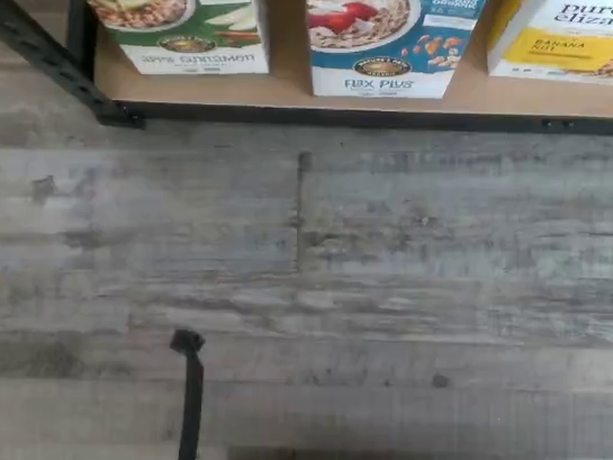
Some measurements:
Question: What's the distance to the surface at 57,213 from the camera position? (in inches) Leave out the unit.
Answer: 29.4

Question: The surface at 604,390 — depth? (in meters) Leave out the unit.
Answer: 0.698

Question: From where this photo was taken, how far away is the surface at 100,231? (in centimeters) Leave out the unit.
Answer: 74.2

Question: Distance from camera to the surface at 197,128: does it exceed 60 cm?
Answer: Yes.

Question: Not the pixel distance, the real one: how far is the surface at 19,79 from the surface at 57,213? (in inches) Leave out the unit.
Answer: 6.2

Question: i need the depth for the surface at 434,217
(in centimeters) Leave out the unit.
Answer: 72.4

